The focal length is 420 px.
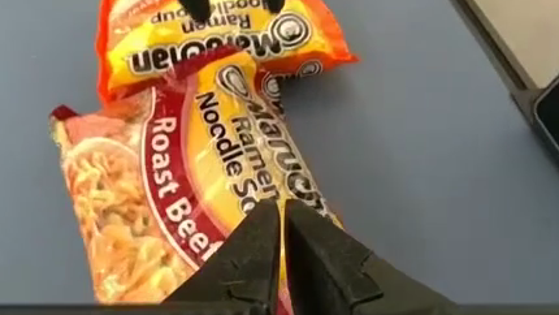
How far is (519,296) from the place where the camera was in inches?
7.48

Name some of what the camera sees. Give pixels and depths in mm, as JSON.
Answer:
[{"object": "Roast Beef packet", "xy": [194, 184], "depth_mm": 155}, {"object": "orange packet", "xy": [220, 20], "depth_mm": 220}]

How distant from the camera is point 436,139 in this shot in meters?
0.23

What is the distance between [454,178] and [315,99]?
83 millimetres

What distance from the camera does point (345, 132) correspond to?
0.755 feet

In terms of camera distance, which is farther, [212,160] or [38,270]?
[38,270]

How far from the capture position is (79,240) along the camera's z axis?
7.40 inches

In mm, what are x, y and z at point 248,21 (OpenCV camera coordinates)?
(-17, -73, 224)

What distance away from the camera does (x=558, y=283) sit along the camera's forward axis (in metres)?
0.19

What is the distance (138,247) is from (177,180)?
0.092 ft

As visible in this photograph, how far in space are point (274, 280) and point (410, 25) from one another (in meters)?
0.25

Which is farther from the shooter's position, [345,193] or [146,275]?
[345,193]

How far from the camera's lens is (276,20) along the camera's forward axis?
0.742 ft

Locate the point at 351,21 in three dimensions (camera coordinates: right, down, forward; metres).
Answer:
(0.046, -0.089, 0.277)

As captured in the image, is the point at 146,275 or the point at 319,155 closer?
the point at 146,275

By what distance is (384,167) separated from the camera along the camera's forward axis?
22.0cm

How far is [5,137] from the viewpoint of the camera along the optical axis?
0.21 m

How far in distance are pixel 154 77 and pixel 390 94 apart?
13.2cm
